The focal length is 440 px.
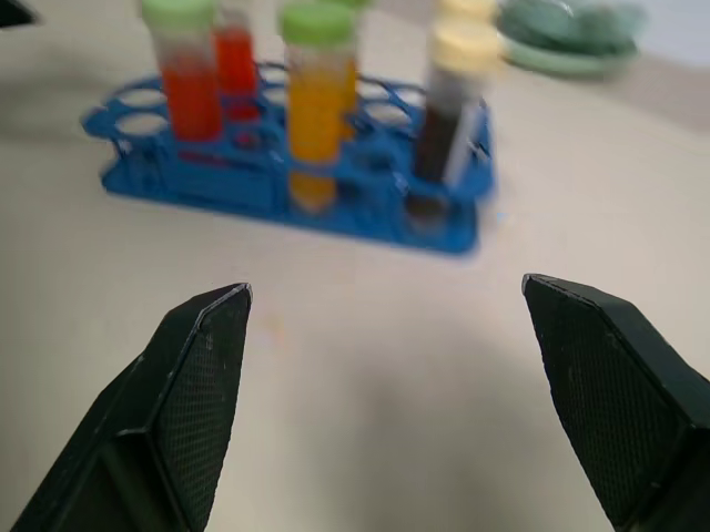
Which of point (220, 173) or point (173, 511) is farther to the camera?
point (220, 173)

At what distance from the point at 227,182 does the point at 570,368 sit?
21.7 cm

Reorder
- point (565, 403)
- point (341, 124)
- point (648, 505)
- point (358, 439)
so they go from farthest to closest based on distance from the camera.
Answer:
1. point (341, 124)
2. point (358, 439)
3. point (565, 403)
4. point (648, 505)

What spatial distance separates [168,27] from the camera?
20.6cm

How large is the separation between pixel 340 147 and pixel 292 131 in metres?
0.029

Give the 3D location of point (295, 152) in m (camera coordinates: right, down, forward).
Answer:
(-0.031, -0.061, 0.242)

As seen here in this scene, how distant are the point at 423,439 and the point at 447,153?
138 mm

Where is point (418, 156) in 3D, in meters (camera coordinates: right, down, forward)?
(0.035, -0.056, 0.233)

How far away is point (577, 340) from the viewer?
0.079 m

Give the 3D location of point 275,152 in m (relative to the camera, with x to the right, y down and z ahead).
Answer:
(-0.043, -0.062, 0.246)

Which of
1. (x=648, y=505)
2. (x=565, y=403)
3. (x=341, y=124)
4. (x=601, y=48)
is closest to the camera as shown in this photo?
(x=648, y=505)

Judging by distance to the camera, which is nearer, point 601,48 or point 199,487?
point 199,487

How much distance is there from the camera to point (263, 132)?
263 millimetres

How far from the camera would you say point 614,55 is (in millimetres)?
473

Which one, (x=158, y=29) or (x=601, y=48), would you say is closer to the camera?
(x=158, y=29)

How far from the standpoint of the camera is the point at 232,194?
0.852 ft

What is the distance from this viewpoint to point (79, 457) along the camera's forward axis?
2.12 inches

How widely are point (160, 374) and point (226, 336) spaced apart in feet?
0.071

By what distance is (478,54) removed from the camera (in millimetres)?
188

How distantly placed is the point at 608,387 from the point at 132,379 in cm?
7.3

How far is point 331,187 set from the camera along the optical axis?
0.258 m

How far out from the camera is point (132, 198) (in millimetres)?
275

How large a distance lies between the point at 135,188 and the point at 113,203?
17mm
